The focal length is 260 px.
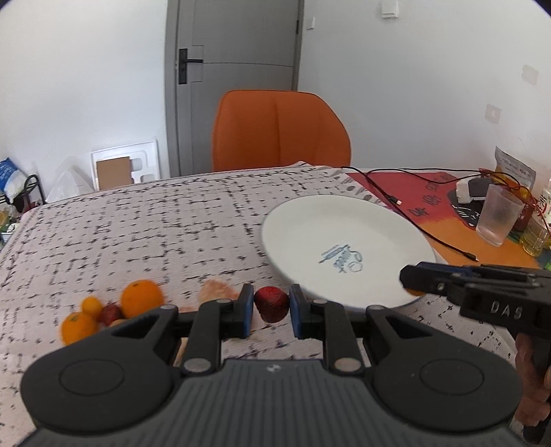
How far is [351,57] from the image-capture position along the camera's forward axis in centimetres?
104.9

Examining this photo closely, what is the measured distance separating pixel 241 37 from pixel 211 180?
1385 millimetres

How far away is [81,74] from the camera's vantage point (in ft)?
3.33

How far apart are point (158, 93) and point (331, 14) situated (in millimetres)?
1139

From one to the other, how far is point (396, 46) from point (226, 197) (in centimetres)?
99.0

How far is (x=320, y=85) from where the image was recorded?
1.35 m

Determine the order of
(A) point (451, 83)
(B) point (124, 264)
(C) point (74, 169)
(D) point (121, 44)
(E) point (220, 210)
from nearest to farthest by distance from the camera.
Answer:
(B) point (124, 264), (E) point (220, 210), (A) point (451, 83), (D) point (121, 44), (C) point (74, 169)

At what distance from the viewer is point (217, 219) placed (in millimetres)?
354

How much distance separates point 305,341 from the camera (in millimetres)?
208

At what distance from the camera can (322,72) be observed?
1.30 m

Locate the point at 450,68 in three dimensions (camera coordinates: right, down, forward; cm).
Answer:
(61.1, -55.3, 58.9)

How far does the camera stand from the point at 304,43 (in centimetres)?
137.3

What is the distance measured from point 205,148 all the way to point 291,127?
983 mm

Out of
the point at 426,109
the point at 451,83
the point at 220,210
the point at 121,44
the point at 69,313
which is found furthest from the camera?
the point at 121,44

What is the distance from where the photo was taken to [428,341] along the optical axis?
6.3 cm

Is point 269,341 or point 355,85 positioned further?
point 355,85

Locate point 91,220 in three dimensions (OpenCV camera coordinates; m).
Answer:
(-0.291, -0.014, 0.336)

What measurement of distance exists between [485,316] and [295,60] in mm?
1839

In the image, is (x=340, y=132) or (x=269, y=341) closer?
(x=269, y=341)

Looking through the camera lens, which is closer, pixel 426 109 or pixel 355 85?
pixel 426 109

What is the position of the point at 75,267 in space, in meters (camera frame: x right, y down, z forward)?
(-0.245, 0.048, 0.245)

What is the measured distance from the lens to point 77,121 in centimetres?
116.3

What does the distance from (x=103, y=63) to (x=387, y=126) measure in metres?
1.62
